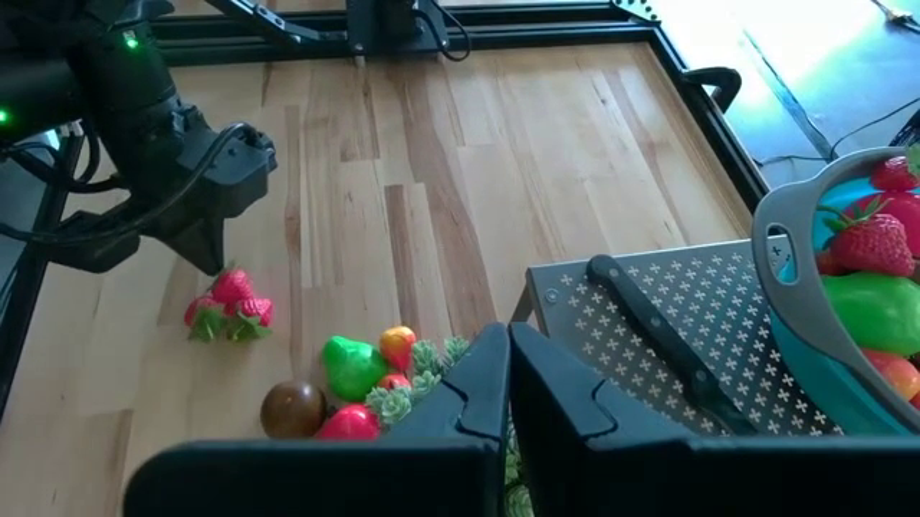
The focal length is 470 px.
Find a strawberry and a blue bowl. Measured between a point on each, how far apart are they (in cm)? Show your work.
Strawberry: pixel (206, 320), depth ~ 39.2 cm
Blue bowl: pixel (828, 382), depth ~ 24.7 cm
Difference across the image ~ 41.7 cm
Depth difference = 39.2 - 24.7 = 14.5 cm
Total distance = sqrt(difference across the image**2 + depth difference**2) = sqrt(41.7**2 + 14.5**2) = 44.1 cm
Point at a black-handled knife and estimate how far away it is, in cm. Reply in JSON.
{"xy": [705, 394], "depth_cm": 26.8}
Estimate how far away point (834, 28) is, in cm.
233.4
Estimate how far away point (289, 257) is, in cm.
44.9
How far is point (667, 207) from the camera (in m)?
0.52
